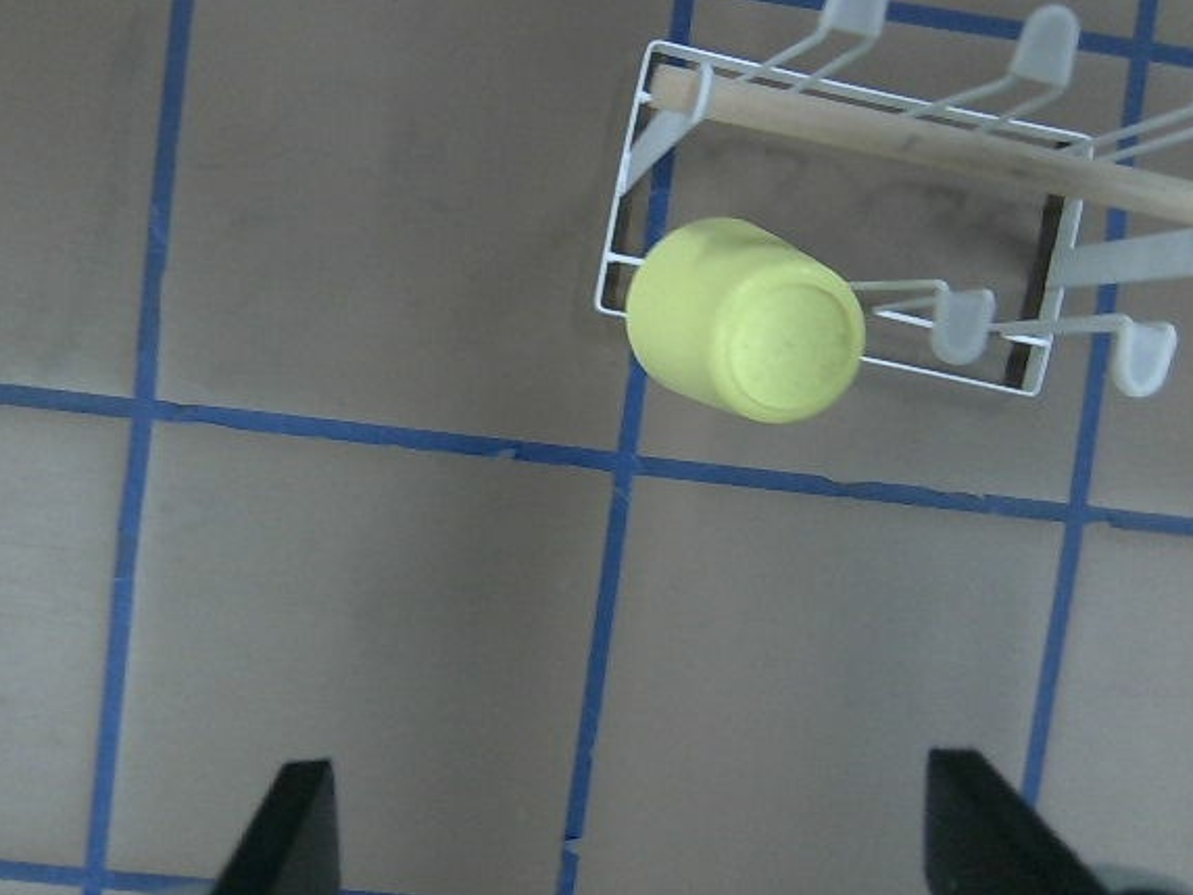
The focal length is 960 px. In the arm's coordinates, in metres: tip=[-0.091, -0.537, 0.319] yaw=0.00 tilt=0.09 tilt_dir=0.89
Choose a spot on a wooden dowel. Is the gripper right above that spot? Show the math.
Wooden dowel: at (753, 105)
Spot straight below the gripper: (544, 528)
Offset right in the picture: about 0.061 m
Offset up in the picture: about 0.155 m
Picture right, in the arm's axes = (cos(yaw), sin(yaw)) = (cos(0.00), sin(0.00)) = (1.000, 0.000)
Picture up, in the arm's axes = (-sin(yaw), cos(yaw)) = (0.000, 1.000)
Move = offset right * picture right + offset up * picture up = 0.061 * (1.000, 0.000) + 0.155 * (0.000, 1.000) = (0.061, 0.155) m
New position = tip + move = (-0.091, -0.537) + (0.061, 0.155) = (-0.030, -0.382) m
Distance to move = sqrt(0.061^2 + 0.155^2) = 0.167 m
Lined up (within 0.02 m)? 0.167 >= 0.02, so no
